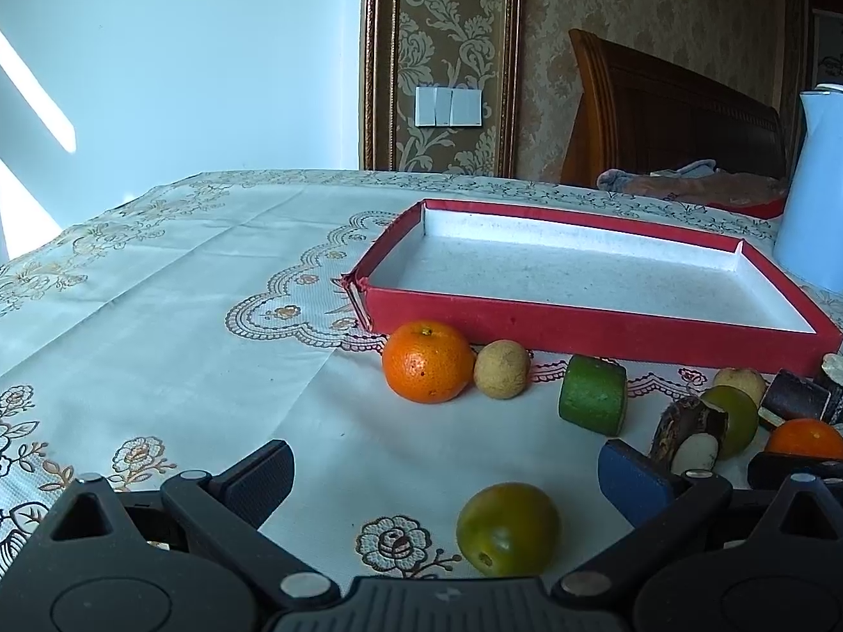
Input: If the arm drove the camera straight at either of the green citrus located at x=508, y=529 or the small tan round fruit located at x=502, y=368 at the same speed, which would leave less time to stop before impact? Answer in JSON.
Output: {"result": "the green citrus"}
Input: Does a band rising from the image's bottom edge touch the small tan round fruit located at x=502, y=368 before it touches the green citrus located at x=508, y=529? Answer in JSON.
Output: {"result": "no"}
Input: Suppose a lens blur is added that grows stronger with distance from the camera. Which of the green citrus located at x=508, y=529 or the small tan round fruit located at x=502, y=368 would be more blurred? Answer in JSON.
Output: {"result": "the small tan round fruit"}
